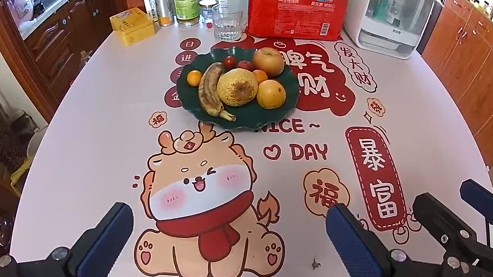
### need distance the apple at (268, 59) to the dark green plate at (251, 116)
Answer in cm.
Around 13 cm.

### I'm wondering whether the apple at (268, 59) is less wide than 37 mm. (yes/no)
no

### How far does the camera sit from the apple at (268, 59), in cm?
Somewhere near 43 cm.

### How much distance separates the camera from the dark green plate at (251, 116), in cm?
The dark green plate at (251, 116) sits about 41 cm away.

